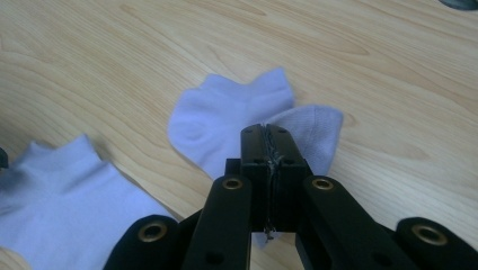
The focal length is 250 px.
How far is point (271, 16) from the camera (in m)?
0.230
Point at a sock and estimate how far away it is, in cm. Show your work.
Location: (224, 106)
Edges: (182, 154), (264, 73)
Apparent size = √((264 − 182)² + (154 − 73)²) = 115 px
Real size ≈ 9.1 cm
Distance = focal length × real size ÷ apparent size = 250 × 9.1 ÷ 115 = 19.8 cm
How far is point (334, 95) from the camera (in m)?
0.191
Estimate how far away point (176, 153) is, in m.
0.186
